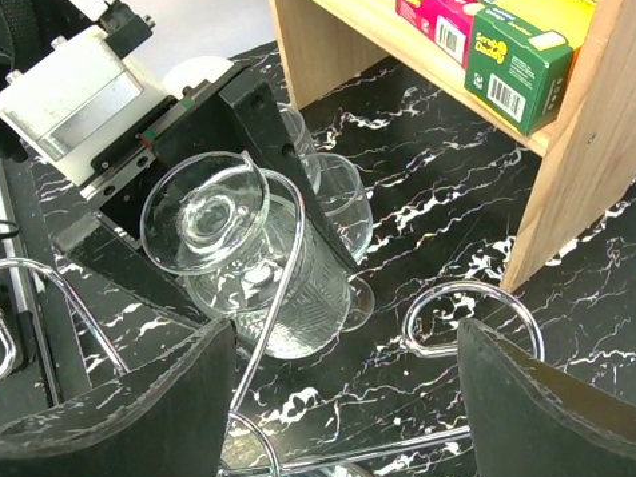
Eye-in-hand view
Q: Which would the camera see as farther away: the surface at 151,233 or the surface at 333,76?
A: surface at 333,76
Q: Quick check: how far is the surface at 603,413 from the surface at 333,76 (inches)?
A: 28.0
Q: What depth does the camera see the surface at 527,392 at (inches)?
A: 3.5
